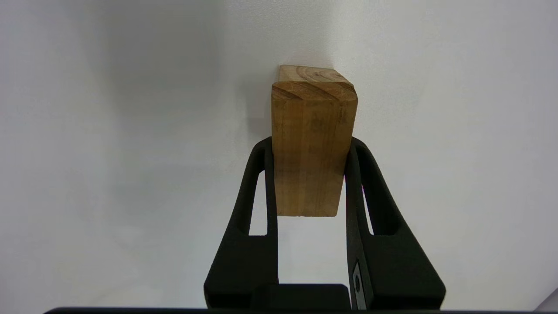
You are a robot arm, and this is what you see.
> Depth estimate for pixel (142, 74), please. [mm]
177mm
> Give me the depth of pixel (27, 299). [mm]
244mm
> Depth of pixel (150, 196) from the viewer in mm?
220mm
